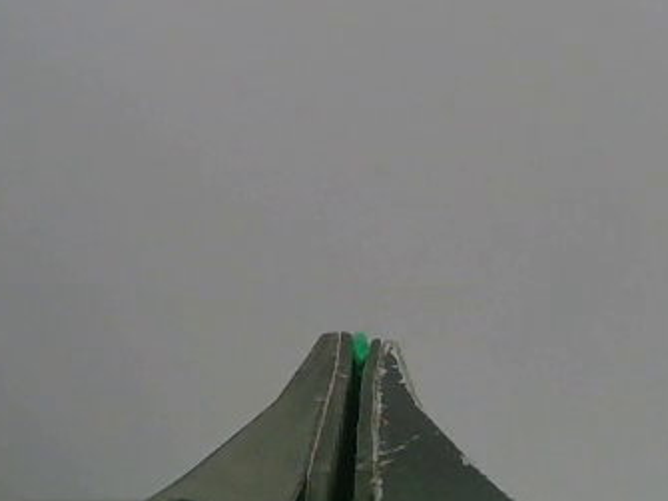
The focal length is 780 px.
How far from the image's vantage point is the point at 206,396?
56.0cm

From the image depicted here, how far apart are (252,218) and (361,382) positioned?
1.311ft

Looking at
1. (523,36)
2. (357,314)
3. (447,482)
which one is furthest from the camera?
(357,314)

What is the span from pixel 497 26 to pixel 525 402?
0.266 meters

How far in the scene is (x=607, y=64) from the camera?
46.9 cm

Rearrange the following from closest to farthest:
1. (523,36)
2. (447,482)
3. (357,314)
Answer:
(447,482)
(523,36)
(357,314)

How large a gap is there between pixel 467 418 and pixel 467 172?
0.184 metres

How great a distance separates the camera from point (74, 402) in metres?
0.564

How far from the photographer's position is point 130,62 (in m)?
0.480

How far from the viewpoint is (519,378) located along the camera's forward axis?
55.1 cm

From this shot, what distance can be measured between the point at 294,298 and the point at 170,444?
0.145m

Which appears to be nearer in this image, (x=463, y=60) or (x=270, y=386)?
(x=463, y=60)

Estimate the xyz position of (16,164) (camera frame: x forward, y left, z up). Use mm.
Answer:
(505, 198, 54)

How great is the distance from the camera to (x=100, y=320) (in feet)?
1.779

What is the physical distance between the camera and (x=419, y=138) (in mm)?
491

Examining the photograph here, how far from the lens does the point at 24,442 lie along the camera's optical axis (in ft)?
1.891

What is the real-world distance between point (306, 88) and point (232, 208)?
92 mm

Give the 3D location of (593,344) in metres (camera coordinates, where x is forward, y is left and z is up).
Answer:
(0.540, -0.184, -0.067)

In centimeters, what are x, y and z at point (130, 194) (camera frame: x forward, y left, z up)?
(51.0, 12.9, 3.6)

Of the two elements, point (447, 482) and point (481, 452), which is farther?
point (481, 452)

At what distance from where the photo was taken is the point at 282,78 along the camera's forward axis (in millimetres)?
480

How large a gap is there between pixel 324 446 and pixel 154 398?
1.609 ft

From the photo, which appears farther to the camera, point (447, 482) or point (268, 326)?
point (268, 326)
